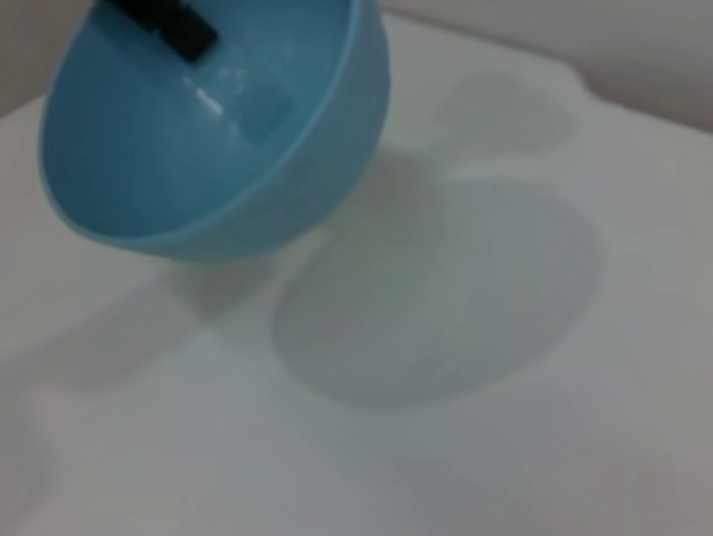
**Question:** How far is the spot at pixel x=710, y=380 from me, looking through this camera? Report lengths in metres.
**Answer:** Approx. 0.345 m.

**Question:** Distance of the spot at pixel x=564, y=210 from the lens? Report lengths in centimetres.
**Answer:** Approx. 43.8 cm.

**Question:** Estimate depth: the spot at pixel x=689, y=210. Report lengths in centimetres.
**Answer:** Approx. 41.5 cm.

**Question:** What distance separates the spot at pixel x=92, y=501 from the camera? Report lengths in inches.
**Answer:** Approx. 15.1 in.

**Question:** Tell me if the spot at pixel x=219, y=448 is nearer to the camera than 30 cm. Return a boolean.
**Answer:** False

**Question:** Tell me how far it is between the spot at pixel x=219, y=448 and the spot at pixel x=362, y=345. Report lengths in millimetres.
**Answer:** Approx. 81 mm.

